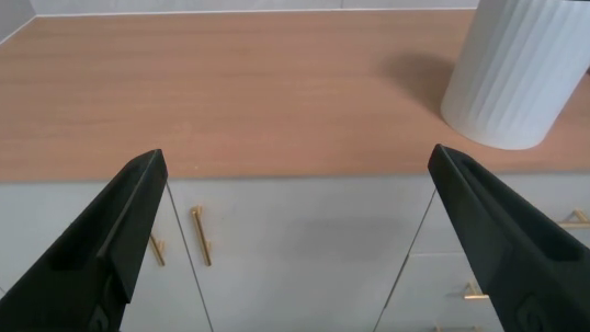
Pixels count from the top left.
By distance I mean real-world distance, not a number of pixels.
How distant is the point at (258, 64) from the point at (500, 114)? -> Around 427 millimetres, point to point.
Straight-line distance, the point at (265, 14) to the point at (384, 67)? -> I get 379 millimetres.
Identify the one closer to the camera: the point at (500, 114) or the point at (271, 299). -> Looks like the point at (500, 114).
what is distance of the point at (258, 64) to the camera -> The point at (258, 64) sits about 705 millimetres away.
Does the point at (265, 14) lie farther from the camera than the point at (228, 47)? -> yes
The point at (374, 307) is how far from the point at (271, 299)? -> 244 millimetres or so.
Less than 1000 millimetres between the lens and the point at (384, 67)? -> yes
